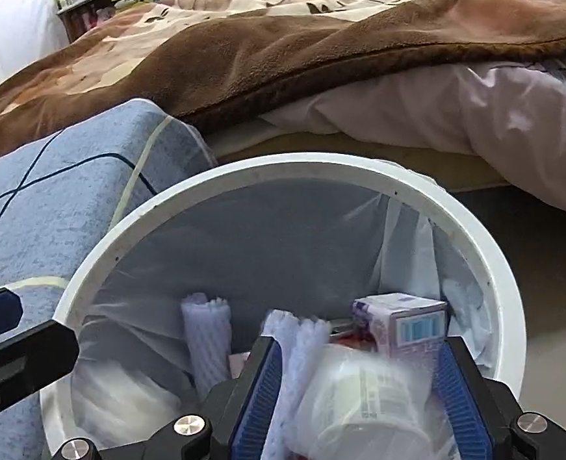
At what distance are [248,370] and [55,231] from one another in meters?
0.245

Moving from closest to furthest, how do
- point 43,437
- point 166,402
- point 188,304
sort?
1. point 43,437
2. point 166,402
3. point 188,304

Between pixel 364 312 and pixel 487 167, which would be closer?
pixel 364 312

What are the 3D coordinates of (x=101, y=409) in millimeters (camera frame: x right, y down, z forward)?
(-101, 92, 183)

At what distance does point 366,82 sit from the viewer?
1.646 feet

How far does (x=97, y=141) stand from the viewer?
38.1cm

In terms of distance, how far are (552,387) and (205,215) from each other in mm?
632

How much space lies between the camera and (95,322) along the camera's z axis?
214mm

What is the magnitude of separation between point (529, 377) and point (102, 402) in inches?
25.83

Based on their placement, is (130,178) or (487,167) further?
(487,167)

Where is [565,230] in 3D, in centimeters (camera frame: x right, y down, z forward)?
(65.6, -0.5, 76.9)

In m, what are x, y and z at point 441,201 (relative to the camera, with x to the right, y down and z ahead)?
(0.084, -0.016, 0.201)

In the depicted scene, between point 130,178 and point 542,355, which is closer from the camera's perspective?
point 130,178

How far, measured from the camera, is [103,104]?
0.568 metres

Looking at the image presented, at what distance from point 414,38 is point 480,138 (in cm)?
17.2

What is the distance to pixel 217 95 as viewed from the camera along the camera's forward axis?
0.557 metres

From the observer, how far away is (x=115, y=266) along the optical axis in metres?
0.236

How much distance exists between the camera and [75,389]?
0.177 meters

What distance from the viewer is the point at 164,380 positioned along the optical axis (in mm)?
253

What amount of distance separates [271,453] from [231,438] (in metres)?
0.121

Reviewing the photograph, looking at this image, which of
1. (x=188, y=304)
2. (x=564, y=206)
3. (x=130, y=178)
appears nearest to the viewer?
(x=188, y=304)

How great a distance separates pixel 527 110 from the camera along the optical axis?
0.474m

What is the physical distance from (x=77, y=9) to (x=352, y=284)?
271.1cm
